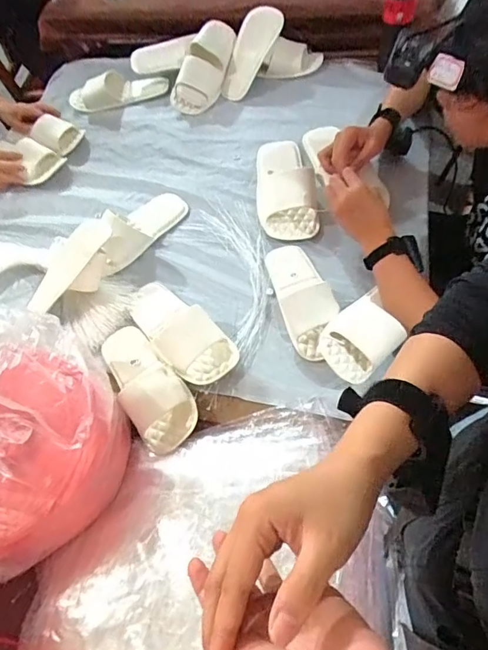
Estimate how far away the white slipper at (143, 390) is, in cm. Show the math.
Edges: (114, 332), (182, 443)
True size across the view ≈ 20.7 cm
Size in pixels = √((182 − 114)² + (443 − 332)²) = 130 px
Focal length ≈ 450 px
Distance = focal length × true size ÷ size in pixels = 450 × 20.7 ÷ 130 = 71.7 cm
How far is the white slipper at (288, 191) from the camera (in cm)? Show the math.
Edges: (280, 141), (291, 241)
True size across the view ≈ 19.9 cm
Size in pixels = √((291 − 280)² + (241 − 141)²) = 101 px
Distance = focal length × true size ÷ size in pixels = 450 × 19.9 ÷ 101 = 88.7 cm
